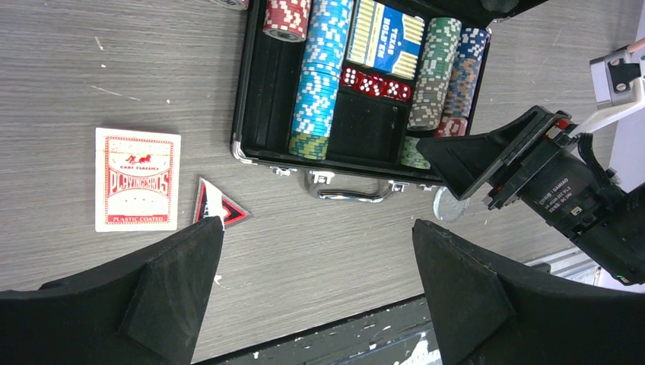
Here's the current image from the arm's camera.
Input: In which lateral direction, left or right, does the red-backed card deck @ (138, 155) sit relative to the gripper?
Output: The answer is left.
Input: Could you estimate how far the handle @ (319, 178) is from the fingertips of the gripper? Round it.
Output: 21 centimeters away.
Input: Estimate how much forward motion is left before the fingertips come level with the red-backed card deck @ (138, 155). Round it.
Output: That'd be 12 centimeters.
